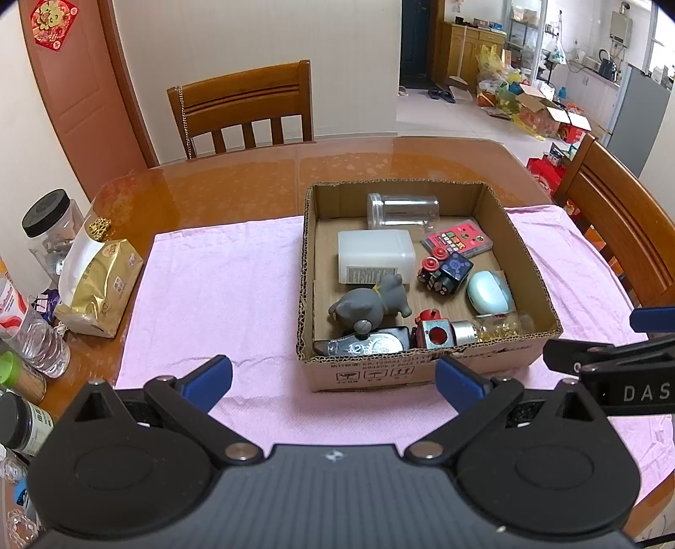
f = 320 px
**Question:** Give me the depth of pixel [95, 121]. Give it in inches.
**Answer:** 48.3 inches

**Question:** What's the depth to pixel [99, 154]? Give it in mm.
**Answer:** 1312 millimetres

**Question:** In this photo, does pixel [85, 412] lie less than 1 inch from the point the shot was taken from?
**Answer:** nope

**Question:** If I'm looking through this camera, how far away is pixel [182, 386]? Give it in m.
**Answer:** 0.097 metres

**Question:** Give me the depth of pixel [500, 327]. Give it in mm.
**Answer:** 274 millimetres

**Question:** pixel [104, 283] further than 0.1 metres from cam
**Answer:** yep

